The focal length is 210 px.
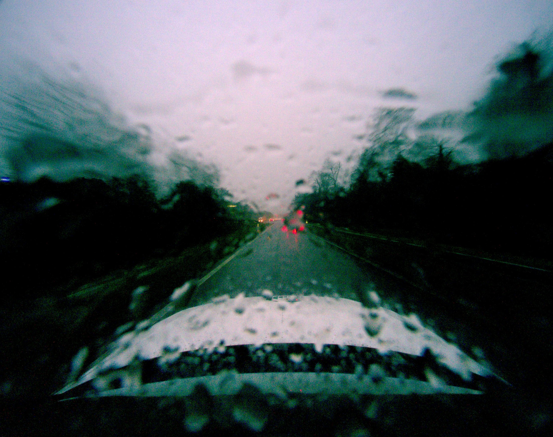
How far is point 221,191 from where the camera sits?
22337 millimetres

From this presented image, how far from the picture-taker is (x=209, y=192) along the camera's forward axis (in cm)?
2075

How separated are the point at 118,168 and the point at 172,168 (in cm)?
501

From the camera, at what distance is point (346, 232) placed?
1636 cm

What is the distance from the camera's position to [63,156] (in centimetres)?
800

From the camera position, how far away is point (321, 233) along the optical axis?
19.1m

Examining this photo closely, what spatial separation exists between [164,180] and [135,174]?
355 centimetres

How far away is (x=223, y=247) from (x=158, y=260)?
372 cm

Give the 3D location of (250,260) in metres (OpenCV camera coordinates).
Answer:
(-1.11, 1.59, 7.77)

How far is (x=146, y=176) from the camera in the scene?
39.2 ft

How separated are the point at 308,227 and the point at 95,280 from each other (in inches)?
1030

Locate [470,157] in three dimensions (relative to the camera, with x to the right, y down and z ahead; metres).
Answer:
(12.14, -3.80, 13.24)

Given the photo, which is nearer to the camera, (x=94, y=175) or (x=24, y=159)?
(x=24, y=159)

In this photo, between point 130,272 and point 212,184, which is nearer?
point 130,272

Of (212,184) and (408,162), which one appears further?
(212,184)

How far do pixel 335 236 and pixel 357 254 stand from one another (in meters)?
7.02

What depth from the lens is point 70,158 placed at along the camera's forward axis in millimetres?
8239

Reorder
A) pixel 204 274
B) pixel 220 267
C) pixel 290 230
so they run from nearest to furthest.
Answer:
1. pixel 204 274
2. pixel 220 267
3. pixel 290 230

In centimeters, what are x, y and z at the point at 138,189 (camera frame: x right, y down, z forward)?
(-762, -148, 1112)

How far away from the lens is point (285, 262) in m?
7.22

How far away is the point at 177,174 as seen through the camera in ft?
52.7

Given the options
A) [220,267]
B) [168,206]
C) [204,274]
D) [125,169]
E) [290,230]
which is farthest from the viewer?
[290,230]

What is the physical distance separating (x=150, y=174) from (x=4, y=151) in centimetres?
502
